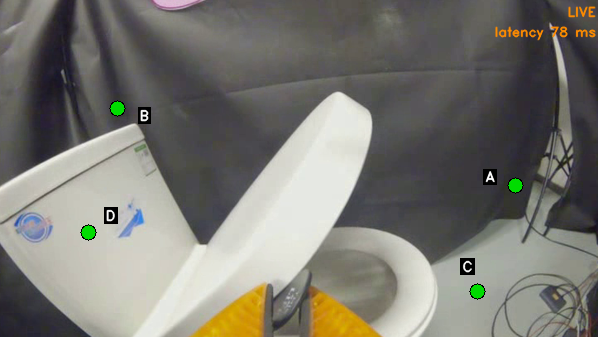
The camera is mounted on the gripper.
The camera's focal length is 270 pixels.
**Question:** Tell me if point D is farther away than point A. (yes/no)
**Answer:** no

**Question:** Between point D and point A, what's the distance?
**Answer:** Roughly 1078 mm in a straight line.

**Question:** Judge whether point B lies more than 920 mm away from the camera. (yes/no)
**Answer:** no

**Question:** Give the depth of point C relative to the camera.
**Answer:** Point C sits about 565 mm away.

